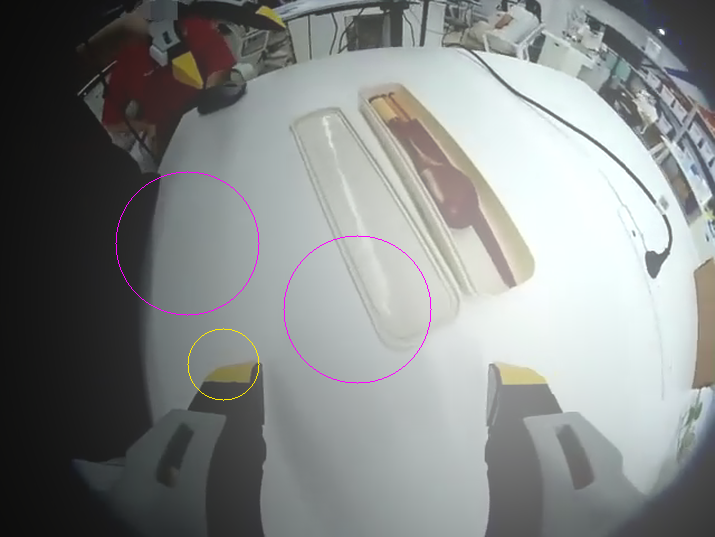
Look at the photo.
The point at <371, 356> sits 5.3in from the camera.
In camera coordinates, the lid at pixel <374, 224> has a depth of 6.6in.
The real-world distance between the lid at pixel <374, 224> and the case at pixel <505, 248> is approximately 3.7in.
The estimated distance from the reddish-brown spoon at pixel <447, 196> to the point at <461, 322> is 3.3in.
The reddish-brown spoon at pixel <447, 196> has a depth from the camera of 5.9in.
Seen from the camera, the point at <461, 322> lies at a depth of 5.5in.
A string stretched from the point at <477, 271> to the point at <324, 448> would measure 6.1in.
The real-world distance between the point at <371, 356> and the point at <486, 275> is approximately 3.7in.
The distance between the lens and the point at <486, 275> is 5.8in.
